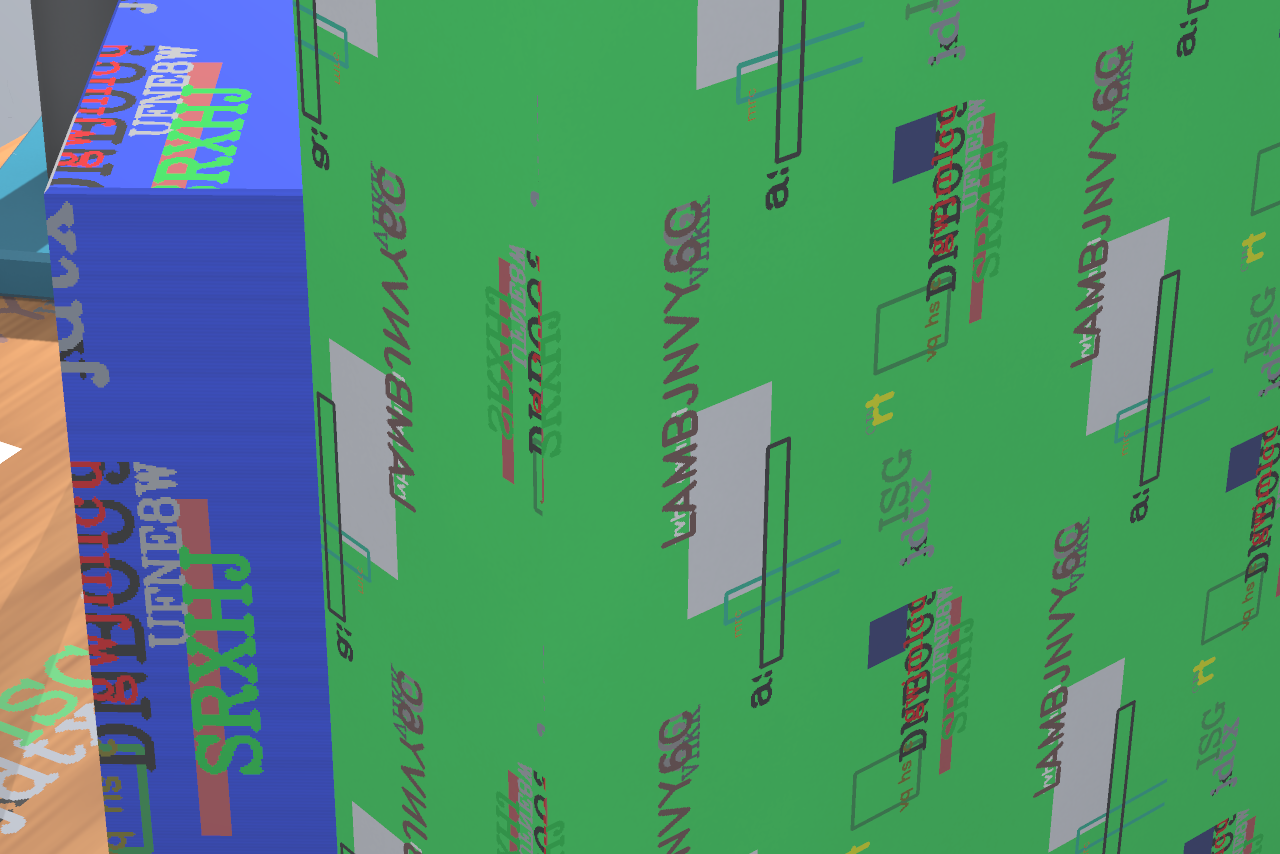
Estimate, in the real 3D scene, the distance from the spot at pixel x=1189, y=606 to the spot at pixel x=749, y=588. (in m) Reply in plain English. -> Around 0.105 metres, point to point.
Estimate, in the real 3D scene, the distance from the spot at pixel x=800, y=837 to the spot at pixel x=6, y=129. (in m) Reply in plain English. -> Around 1.729 metres, point to point.
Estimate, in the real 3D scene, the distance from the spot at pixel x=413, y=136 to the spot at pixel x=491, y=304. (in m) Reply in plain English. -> Around 0.023 metres, point to point.
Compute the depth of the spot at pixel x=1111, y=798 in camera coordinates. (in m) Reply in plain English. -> That's 0.514 metres.
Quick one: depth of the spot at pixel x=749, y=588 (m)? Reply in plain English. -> I'd estimate 0.432 metres.
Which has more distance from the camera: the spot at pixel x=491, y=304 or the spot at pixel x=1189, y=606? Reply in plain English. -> The spot at pixel x=1189, y=606 is the more distant one.
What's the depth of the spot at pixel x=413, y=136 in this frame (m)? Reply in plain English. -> I'd estimate 0.394 metres.
